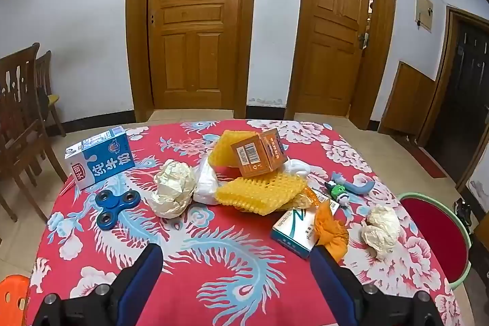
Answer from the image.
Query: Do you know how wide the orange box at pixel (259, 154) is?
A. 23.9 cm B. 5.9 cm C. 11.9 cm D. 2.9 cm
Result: B
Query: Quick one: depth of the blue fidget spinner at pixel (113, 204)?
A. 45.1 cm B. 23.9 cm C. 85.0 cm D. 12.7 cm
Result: B
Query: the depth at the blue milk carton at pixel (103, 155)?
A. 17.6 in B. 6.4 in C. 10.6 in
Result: C
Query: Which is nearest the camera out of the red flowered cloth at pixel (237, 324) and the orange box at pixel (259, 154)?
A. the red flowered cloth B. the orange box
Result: A
